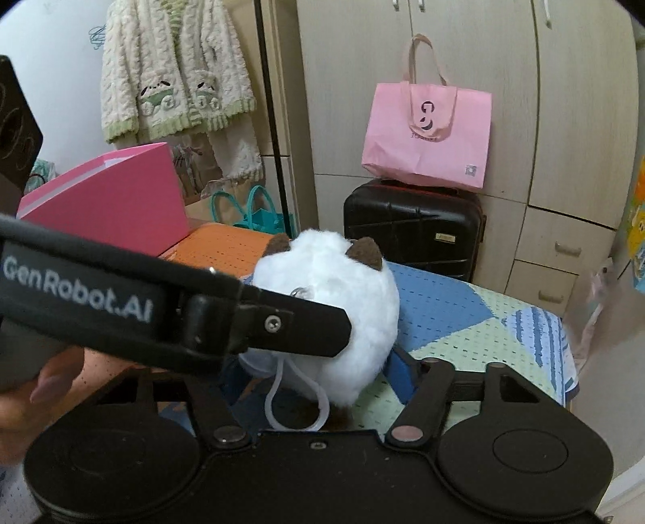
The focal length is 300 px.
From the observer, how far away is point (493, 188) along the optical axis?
0.72 metres

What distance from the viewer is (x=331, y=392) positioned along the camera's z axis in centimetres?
12.1

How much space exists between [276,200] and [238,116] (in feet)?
1.32

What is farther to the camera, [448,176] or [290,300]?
[448,176]

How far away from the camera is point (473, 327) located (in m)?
0.18

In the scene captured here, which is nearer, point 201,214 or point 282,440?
point 282,440

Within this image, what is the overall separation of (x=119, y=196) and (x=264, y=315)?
0.772ft

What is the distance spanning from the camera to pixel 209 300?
0.07 meters

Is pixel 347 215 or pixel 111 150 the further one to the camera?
pixel 111 150

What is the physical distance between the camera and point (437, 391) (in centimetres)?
7.5

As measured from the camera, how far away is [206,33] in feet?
2.40

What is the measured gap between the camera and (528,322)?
17.5 centimetres

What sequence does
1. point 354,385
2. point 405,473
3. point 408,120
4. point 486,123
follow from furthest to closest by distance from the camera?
1. point 408,120
2. point 486,123
3. point 354,385
4. point 405,473

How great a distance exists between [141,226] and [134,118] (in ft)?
2.35

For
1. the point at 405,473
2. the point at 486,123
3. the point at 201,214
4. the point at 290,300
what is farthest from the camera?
the point at 201,214

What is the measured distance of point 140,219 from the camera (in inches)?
10.06

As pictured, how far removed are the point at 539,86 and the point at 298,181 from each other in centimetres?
95.8

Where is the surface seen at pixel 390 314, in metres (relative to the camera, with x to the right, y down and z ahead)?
(0.033, 0.015, 0.131)

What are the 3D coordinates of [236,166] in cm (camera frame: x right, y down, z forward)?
(-32.6, -46.0, 112.7)

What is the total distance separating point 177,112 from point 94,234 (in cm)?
78.9

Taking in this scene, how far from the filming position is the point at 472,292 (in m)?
0.20

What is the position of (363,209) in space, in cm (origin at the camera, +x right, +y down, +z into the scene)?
(11.4, -17.5, 73.0)

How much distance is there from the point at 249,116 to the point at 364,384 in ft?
3.84
